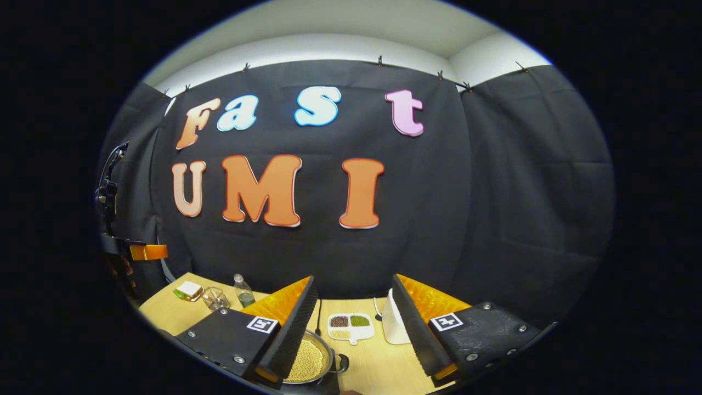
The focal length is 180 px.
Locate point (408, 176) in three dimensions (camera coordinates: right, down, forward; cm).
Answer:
(21.5, -10.7, 63.8)

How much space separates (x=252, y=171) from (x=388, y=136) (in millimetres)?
533

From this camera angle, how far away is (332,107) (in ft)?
1.934

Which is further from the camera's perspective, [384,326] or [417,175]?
[417,175]

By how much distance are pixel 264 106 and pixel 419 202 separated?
0.768m

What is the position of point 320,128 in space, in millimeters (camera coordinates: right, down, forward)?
(-116, -305, 584)

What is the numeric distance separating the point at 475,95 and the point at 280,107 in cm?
89.3

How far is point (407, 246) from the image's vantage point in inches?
26.54

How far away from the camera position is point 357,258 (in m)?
0.653

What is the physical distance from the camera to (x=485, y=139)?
560 millimetres

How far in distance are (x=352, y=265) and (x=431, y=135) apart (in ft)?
2.255

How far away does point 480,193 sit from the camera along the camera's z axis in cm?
62.0

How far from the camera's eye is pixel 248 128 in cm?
54.7

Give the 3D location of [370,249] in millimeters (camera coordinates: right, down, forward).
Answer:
(70, 207, 651)

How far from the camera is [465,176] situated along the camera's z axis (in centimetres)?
67.6

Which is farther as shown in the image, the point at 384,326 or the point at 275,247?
the point at 275,247

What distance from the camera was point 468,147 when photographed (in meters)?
0.659

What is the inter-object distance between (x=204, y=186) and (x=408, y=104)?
0.950 m

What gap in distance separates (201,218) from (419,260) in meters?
1.008

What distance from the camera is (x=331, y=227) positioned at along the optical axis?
24.40 inches

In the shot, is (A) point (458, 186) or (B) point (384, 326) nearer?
(B) point (384, 326)
